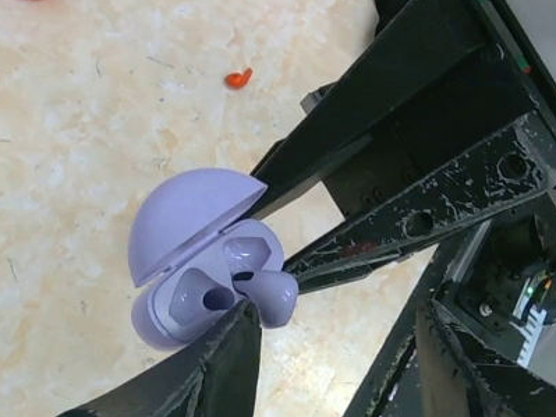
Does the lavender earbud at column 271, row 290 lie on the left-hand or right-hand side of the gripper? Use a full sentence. Measured against the claw, the lavender earbud at column 271, row 290 lies left.
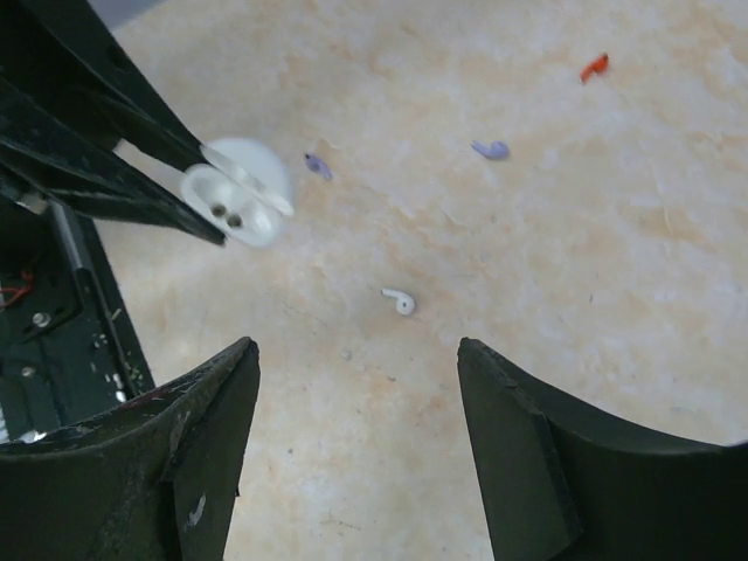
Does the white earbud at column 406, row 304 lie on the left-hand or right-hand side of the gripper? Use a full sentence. Measured against the claw, the white earbud at column 406, row 304 lies right.
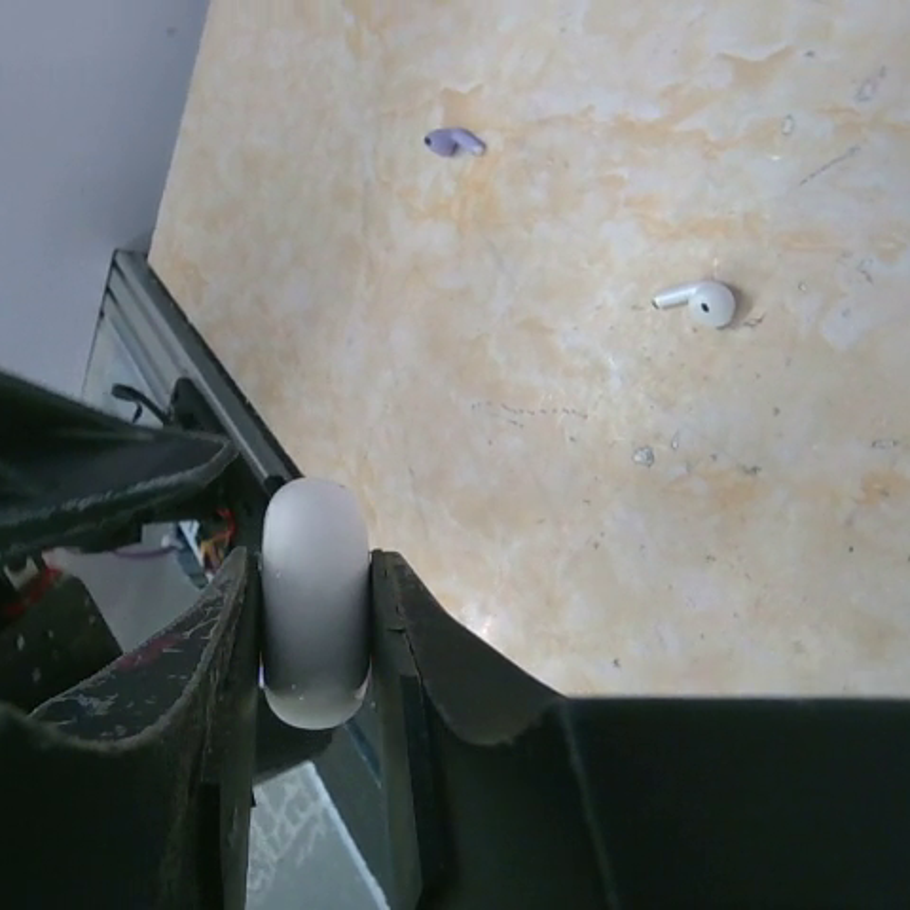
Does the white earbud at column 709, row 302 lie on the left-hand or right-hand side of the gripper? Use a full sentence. Measured against the claw, the white earbud at column 709, row 302 lies right.
